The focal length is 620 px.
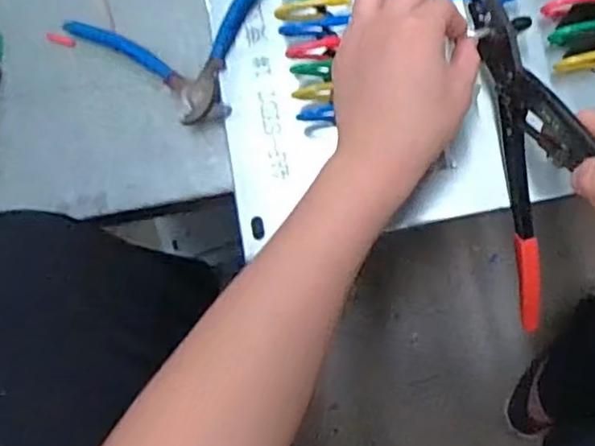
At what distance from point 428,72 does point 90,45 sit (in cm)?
31.8

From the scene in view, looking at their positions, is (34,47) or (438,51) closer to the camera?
(438,51)

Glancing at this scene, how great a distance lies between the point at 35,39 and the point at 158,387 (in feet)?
1.141

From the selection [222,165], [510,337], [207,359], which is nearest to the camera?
[207,359]

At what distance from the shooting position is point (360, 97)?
1.302ft

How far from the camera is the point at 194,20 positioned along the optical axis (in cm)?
56.0

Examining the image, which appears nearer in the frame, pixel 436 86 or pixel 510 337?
pixel 436 86

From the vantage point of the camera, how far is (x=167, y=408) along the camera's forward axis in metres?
0.359

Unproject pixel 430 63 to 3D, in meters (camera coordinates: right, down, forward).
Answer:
(0.086, -0.102, 0.385)

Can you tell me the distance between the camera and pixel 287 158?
518mm

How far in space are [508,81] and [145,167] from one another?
301 mm

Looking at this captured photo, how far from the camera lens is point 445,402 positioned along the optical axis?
0.881 metres

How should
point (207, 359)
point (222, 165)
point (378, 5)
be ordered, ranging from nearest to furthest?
point (207, 359) → point (378, 5) → point (222, 165)

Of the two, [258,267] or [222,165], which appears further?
[222,165]

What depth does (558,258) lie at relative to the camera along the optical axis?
882 millimetres

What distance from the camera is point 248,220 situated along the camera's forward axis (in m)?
0.516

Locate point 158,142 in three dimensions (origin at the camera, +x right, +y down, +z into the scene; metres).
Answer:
(-0.108, -0.069, 0.548)

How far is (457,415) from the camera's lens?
0.871 m

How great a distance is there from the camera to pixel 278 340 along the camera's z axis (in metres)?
0.369

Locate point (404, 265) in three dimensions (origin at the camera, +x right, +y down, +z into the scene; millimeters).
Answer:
(164, 62, 920)

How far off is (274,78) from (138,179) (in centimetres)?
13.8

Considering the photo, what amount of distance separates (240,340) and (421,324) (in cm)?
58.8

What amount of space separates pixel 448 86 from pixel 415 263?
55.5 centimetres
